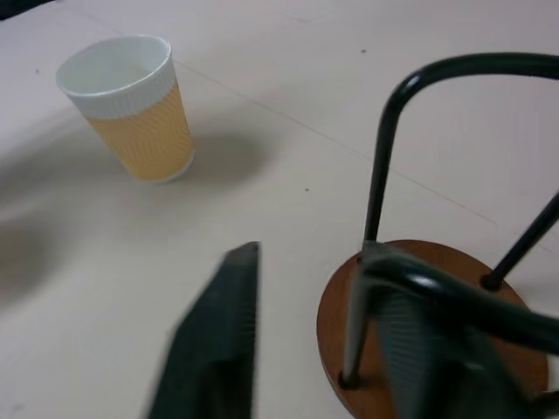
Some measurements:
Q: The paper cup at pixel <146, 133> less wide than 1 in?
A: no
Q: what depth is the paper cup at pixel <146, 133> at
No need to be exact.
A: 23 cm
